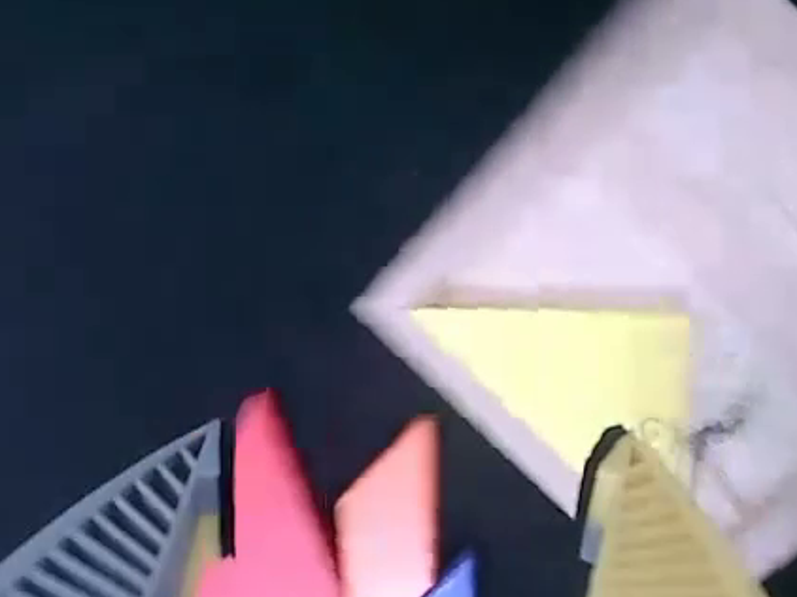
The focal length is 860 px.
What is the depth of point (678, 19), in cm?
20.3
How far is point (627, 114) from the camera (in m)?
0.212
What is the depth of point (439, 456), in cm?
24.2
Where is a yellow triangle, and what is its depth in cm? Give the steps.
Pixel: (571, 373)
Opposite edges: (550, 308), (550, 446)
Size in the image = 446 − 308 = 138 px
Real size ≈ 3.7 cm
Depth = focal length × real size / size in the image = 860 × 3.7 / 138 = 23.1 cm
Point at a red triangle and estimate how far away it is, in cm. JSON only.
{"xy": [278, 582], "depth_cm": 25.6}
